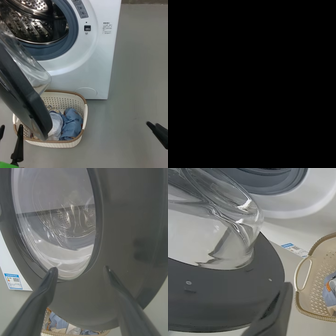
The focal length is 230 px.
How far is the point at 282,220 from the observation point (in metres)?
0.662

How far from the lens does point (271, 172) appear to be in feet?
1.914

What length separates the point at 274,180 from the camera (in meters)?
0.563

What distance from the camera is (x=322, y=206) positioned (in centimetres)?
51.5

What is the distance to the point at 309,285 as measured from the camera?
0.626 m

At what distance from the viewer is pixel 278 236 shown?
2.533 ft

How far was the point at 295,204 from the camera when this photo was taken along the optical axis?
0.582 m

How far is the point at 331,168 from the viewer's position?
41.2 centimetres
